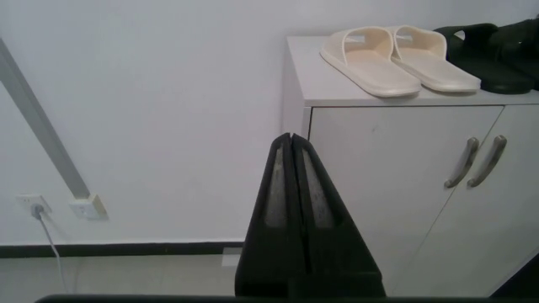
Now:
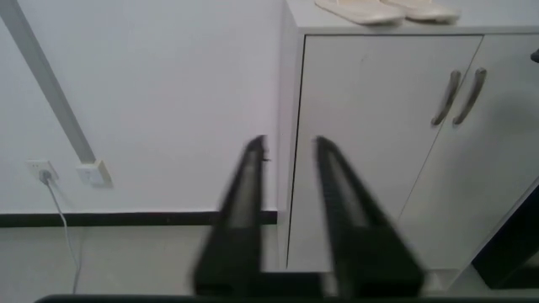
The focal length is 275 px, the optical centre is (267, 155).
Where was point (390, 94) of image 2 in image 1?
[402, 161]
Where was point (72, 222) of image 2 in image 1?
[66, 253]
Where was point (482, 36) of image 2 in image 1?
[503, 106]
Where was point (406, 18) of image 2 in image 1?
[422, 86]
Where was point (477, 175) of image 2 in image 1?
[489, 230]
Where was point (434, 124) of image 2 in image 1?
[447, 186]
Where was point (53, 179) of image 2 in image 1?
[46, 212]
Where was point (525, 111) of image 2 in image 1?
out of view
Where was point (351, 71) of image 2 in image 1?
[361, 141]
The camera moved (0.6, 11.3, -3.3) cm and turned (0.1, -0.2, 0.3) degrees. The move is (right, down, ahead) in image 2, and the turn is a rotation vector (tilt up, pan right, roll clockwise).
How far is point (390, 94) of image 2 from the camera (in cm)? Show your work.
Same point in image 1: (402, 161)
Lens distortion: small
With the camera's turn undone = (402, 161) rotated by (-0.1, 0.2, -0.3) degrees = (403, 161)
Disparity in y = 161 - 94 = 67 px
Pixels from centre = 161 - 155 = 6 px
Depth = (focal length · move down - pixels from centre · move ahead) / disparity = (275 · 11.3 - 6 · (-3.3)) / 67 = (3107.5 - (-19.8)) / 67 = 3127.3 / 67 = 46.7 cm
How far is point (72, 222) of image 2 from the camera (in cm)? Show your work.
Same point in image 1: (66, 253)
Lens distortion: small
With the camera's turn undone = (66, 253) rotated by (-0.1, 0.2, -0.3) degrees = (68, 254)
Disparity in y = 254 - 222 = 32 px
Pixels from centre = 254 - 155 = 99 px
Depth = (focal length · move down - pixels from centre · move ahead) / disparity = (275 · 11.3 - 99 · (-3.3)) / 32 = (3107.5 - (-326.7)) / 32 = 3434.2 / 32 = 107.3 cm
